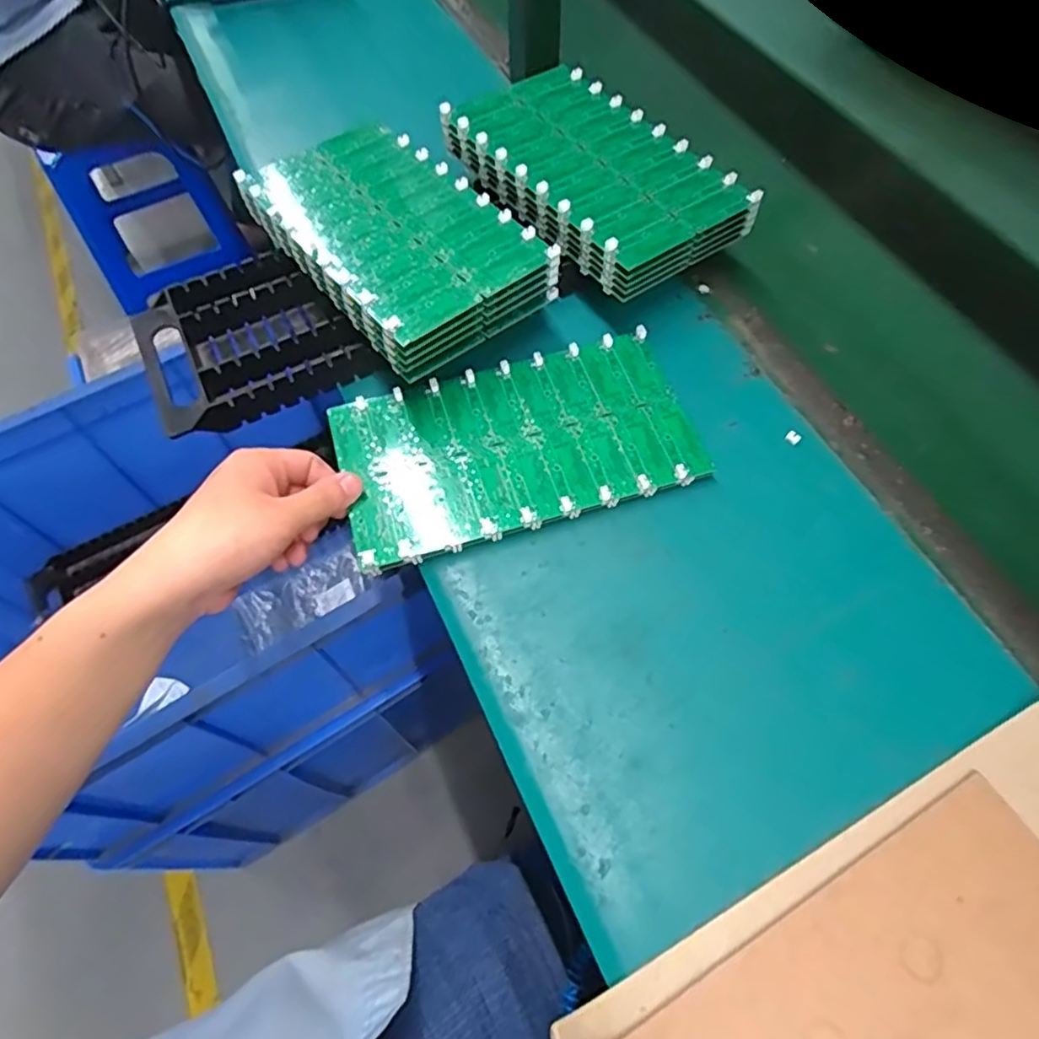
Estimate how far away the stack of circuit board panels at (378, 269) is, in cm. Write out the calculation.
Endpoints: (237, 174), (555, 294)
Physical span: about 26.6 cm
Apparent span = sqrt((555 - 237)^2 + (294 - 174)^2) = 340 px
Focal length: about 650 px
Depth = focal length * physical span / apparent span = 650 * 26.6 / 340 = 50.9 cm
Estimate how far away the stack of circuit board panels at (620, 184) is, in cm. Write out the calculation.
Endpoints: (441, 102), (684, 271)
Physical span: about 24.9 cm
Apparent span = sqrt((684 - 441)^2 + (271 - 102)^2) = 296 px
Depth = focal length * physical span / apparent span = 650 * 24.9 / 296 = 54.7 cm
